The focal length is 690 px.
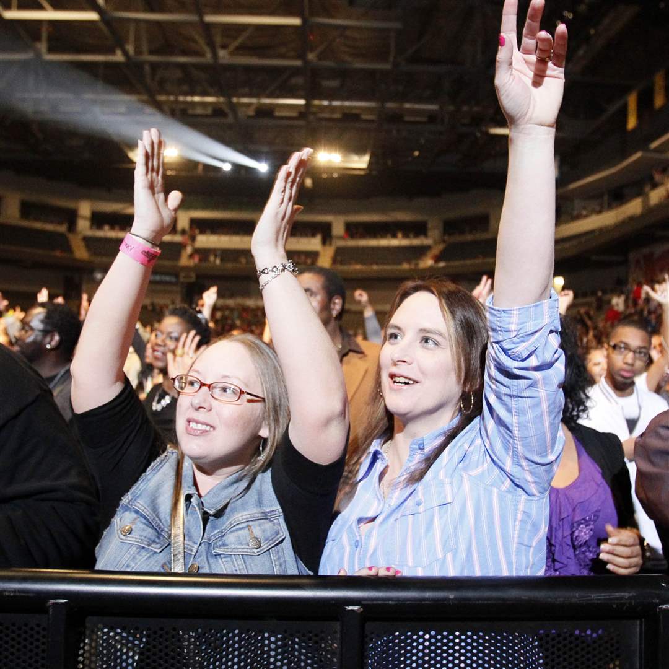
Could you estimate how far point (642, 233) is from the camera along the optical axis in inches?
750

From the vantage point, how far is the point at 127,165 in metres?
23.0

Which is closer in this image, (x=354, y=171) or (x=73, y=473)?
(x=73, y=473)

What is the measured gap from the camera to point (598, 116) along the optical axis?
807 inches

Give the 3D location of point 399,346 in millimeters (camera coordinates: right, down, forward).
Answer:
(152, 28, 1603)

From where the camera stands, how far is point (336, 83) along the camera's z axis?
17.4 m

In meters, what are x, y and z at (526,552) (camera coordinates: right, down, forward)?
(0.39, 0.44, 1.40)

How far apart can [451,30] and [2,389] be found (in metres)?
14.2

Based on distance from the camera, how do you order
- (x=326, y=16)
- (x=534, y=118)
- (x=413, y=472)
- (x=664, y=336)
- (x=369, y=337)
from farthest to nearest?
1. (x=326, y=16)
2. (x=369, y=337)
3. (x=664, y=336)
4. (x=413, y=472)
5. (x=534, y=118)

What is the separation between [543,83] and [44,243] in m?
27.7

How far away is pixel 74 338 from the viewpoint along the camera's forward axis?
3.64m

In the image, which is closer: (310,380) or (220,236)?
(310,380)

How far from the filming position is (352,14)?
12.8 m

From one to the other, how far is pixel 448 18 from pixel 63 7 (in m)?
7.28

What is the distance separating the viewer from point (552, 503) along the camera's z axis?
2062mm

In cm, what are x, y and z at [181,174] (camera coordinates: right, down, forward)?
(-544, -570, 2461)

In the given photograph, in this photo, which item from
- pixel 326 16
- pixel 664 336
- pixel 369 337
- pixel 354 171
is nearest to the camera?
pixel 664 336

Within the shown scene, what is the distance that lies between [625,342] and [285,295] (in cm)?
294

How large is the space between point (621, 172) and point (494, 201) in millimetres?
6547

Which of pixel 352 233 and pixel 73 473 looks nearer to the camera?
pixel 73 473

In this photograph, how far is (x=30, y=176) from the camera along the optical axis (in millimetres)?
27203

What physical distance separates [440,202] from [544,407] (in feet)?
92.3

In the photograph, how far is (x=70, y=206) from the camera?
2828 centimetres
